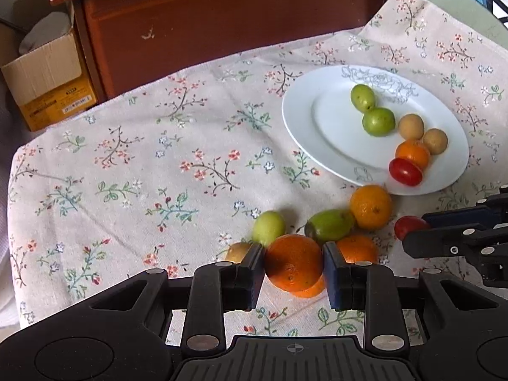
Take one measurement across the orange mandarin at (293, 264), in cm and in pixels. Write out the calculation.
Real span ≈ 2.7 cm
Edges: (293, 234), (293, 292)
Span in pixels = 292 - 234 = 58 px
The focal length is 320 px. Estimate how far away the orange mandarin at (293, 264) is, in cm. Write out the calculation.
Depth = focal length * real span / span in pixels = 320 * 2.7 / 58 = 14.9 cm
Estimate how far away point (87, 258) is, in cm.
19.8
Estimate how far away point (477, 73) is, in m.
0.381
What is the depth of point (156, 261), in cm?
20.7
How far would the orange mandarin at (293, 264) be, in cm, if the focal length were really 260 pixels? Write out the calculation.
Depth = focal length * real span / span in pixels = 260 * 2.7 / 58 = 12.1 cm
